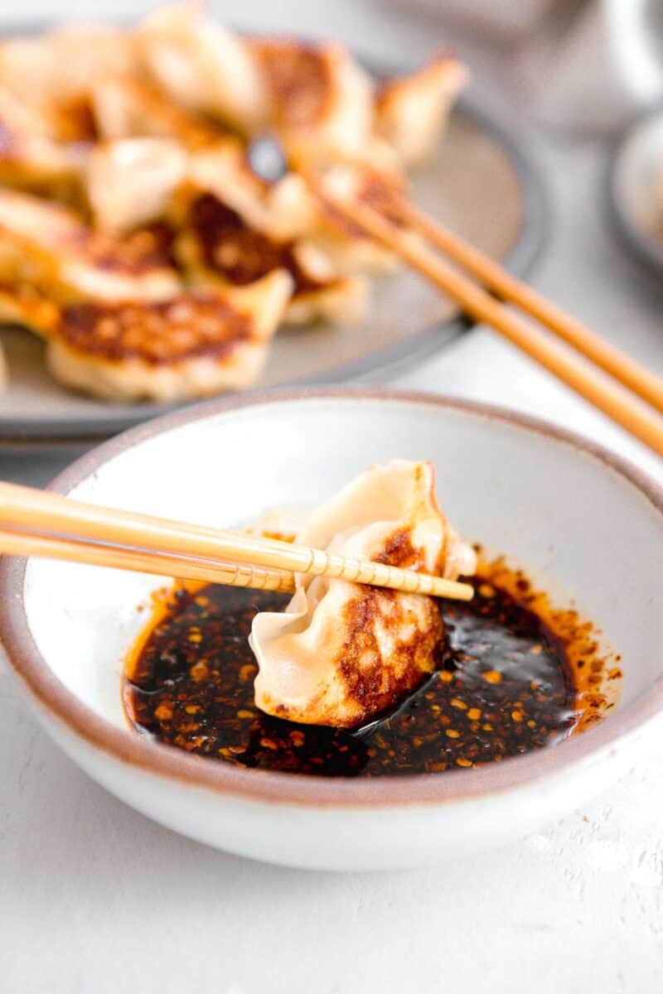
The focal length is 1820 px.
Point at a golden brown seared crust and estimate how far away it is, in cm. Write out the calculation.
Position in the image: (155, 329)
Edge pixels: (55, 331), (250, 327)
Size in the image = sqrt((250 - 55)^2 + (331 - 327)^2) = 195 px
Real size ≈ 6.3 cm
Distance from the camera = focal length * real size / size in the image = 1820 * 6.3 / 195 = 58.8 cm
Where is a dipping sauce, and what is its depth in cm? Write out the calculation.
Position in the image: (433, 729)
Edge pixels: (123, 692), (617, 681)
Size in the image = sqrt((617 - 123)^2 + (692 - 681)^2) = 494 px
Real size ≈ 11.5 cm
Distance from the camera = focal length * real size / size in the image = 1820 * 11.5 / 494 = 42.4 cm
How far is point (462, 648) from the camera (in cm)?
44.2
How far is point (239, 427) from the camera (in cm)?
48.0
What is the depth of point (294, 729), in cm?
41.2
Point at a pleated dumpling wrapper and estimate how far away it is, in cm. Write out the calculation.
Position in the image: (357, 620)
Edge pixels: (303, 721), (428, 463)
Size in the image = sqrt((428 - 303)^2 + (721 - 463)^2) = 287 px
Real size ≈ 6.7 cm
Distance from the camera = focal length * real size / size in the image = 1820 * 6.7 / 287 = 42.5 cm
